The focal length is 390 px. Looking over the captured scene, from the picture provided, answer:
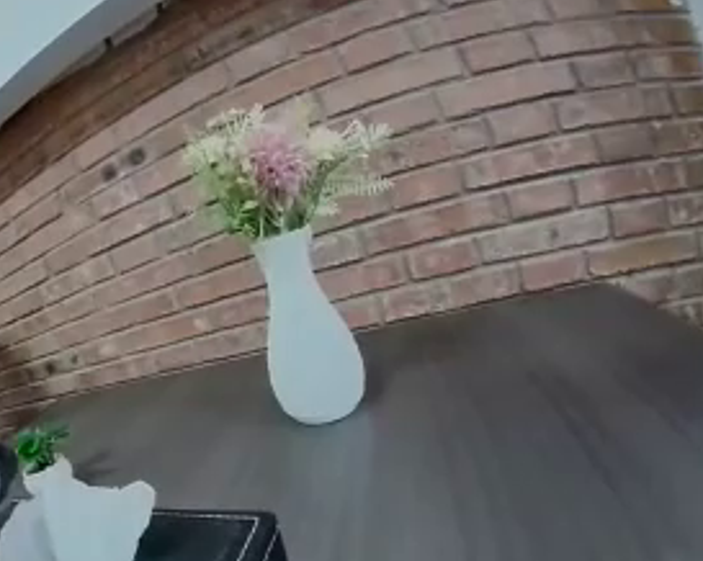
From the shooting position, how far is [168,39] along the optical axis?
0.653m

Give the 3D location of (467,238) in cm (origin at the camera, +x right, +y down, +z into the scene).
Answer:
(19.2, -7.2, 70.4)

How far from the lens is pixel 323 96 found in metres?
0.675

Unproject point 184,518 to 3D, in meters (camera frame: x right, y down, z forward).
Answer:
(-0.069, 0.108, 0.143)

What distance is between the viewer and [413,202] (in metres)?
0.696

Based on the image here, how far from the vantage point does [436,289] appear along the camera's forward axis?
2.350ft

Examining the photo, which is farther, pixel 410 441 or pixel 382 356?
pixel 382 356

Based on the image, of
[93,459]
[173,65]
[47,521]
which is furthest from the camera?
[173,65]

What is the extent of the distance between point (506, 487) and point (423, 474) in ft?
0.211

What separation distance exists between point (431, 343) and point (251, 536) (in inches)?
18.70

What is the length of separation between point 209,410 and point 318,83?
1.847 ft

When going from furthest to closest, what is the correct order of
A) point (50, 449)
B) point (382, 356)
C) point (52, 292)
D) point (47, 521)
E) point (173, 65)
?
point (52, 292) > point (173, 65) > point (382, 356) > point (50, 449) > point (47, 521)

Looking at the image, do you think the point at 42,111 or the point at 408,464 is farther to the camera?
the point at 42,111

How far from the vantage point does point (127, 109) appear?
2.204 feet

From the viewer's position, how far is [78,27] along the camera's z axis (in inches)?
21.04

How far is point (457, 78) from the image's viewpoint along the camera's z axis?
2.193 ft

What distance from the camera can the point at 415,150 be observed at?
0.686 metres

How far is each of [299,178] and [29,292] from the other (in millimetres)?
817

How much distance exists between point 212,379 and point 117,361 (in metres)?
0.302

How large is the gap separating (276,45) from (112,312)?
2.041 ft

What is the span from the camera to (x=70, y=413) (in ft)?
2.064

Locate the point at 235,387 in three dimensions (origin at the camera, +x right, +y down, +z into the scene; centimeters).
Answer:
(-17.5, 16.6, 58.0)

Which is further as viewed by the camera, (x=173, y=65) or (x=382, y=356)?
(x=173, y=65)
